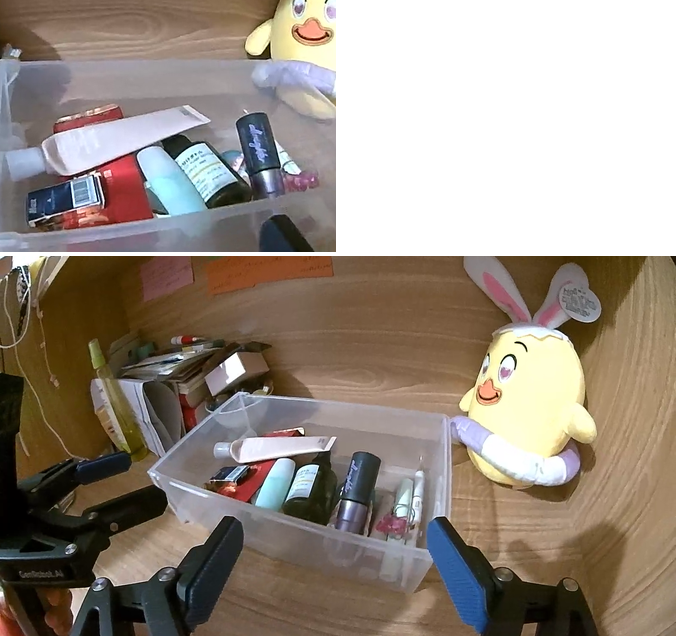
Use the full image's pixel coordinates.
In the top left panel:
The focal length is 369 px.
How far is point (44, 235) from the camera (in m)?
0.15
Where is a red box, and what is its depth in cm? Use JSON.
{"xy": [118, 180], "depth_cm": 24.0}
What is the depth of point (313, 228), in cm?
21.2
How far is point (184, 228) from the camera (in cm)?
16.4
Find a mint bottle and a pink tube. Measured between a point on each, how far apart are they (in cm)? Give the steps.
Mint bottle: pixel (173, 180), depth ≈ 23.0 cm
Pink tube: pixel (118, 136), depth ≈ 25.5 cm
Gap in the image plane ≈ 4.4 cm
Depth gap = 25.5 - 23.0 = 2.5 cm
Straight-line distance = sqrt(gap in the image plane^2 + depth gap^2) = sqrt(4.4^2 + 2.5^2) = 5.1 cm
